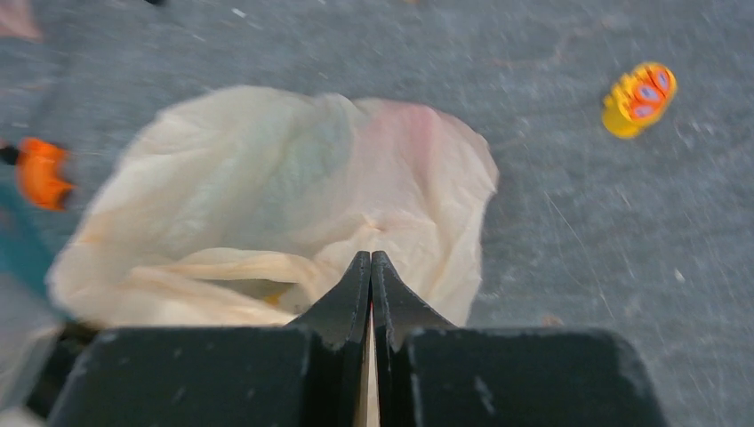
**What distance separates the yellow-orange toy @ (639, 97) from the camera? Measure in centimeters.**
35.0 centimeters.

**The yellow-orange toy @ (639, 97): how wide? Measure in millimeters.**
50 millimeters.

